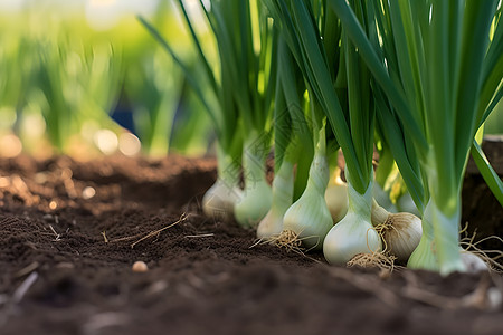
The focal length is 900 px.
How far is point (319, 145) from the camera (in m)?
0.775
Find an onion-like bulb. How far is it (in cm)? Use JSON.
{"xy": [310, 209], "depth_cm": 75.6}
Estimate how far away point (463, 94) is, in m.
0.645
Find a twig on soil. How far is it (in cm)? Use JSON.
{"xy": [159, 231], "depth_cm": 75.9}
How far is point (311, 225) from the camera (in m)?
0.753
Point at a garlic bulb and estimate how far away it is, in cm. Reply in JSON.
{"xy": [278, 202], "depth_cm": 80.7}
